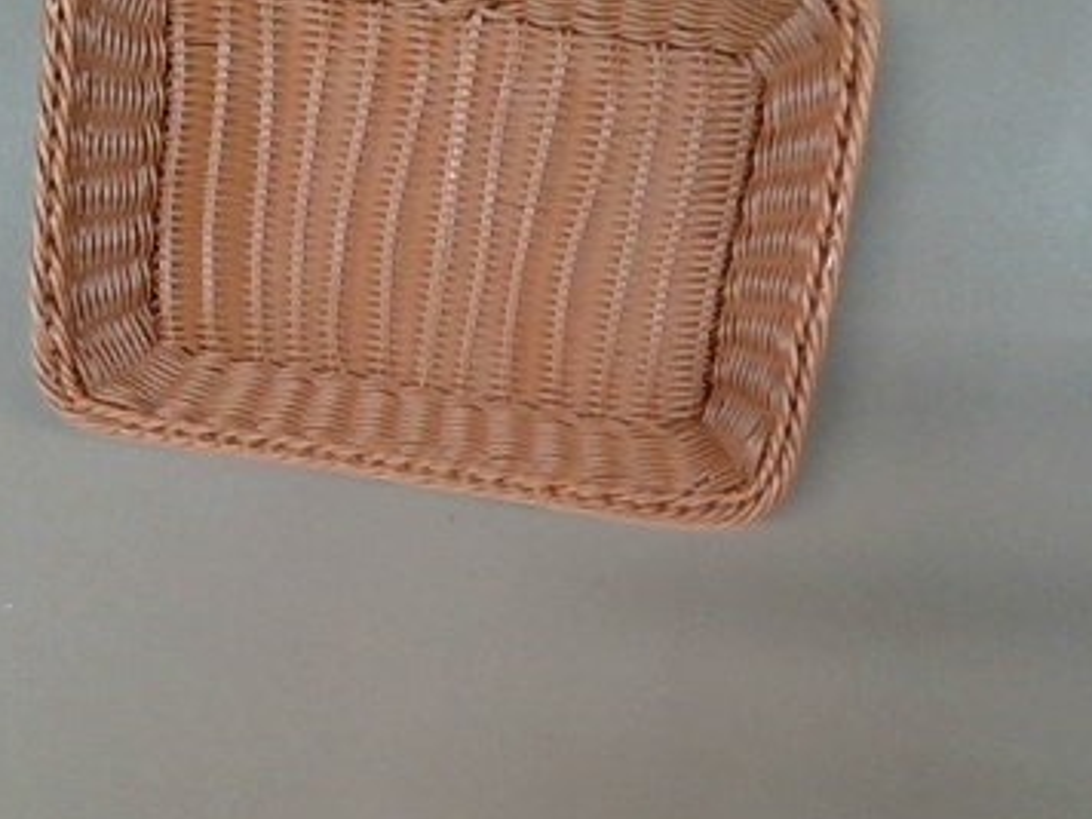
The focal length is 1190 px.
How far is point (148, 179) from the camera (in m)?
0.56
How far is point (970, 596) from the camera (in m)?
0.60
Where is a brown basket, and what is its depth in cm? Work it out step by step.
Location: (446, 188)
Edges: (41, 119), (838, 250)
Size in the image = sqrt((838 - 41)^2 + (250 - 119)^2) = 808 px
Physical size ≈ 34.3 cm
Depth = focal length * physical size / size in the image = 1190 * 34.3 / 808 = 50.5 cm
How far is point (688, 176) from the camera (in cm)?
55.3
